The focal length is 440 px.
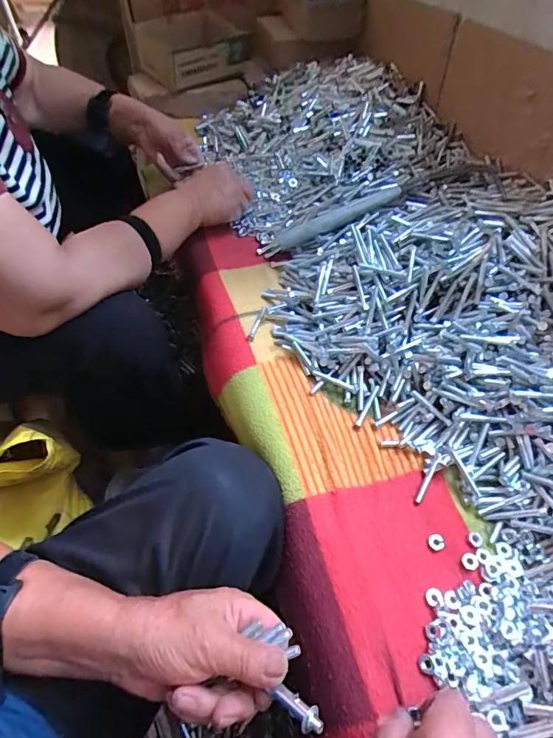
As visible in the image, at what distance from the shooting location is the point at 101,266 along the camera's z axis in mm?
514

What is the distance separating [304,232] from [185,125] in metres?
0.458

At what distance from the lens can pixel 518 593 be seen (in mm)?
398

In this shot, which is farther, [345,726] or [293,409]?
[293,409]

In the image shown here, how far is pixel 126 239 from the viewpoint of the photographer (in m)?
0.544

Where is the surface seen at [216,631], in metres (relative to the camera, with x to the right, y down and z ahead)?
(-0.044, 0.192, 0.321)

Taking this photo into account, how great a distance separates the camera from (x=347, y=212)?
625mm

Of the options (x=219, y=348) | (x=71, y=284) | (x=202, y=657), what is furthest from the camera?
(x=219, y=348)

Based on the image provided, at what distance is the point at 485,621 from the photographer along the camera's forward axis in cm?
38.5

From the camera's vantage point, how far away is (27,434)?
0.546 metres

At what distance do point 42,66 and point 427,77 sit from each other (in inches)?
26.52

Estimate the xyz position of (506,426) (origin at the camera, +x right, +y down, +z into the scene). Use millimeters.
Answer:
(243, 61, 466)

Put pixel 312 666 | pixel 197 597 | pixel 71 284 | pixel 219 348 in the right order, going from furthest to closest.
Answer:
pixel 219 348, pixel 71 284, pixel 312 666, pixel 197 597

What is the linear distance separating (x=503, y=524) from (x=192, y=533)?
30.4cm

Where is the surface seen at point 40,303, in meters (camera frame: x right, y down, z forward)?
(-0.263, -0.073, 0.491)

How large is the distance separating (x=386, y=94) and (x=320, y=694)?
832mm

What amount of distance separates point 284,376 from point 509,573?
1.003ft

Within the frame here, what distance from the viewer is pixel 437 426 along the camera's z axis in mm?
498

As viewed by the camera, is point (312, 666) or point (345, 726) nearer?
point (345, 726)

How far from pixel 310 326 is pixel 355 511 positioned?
0.240 meters

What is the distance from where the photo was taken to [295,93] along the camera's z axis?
0.841 m

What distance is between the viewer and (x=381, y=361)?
52.1 centimetres

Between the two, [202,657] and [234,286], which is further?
[234,286]
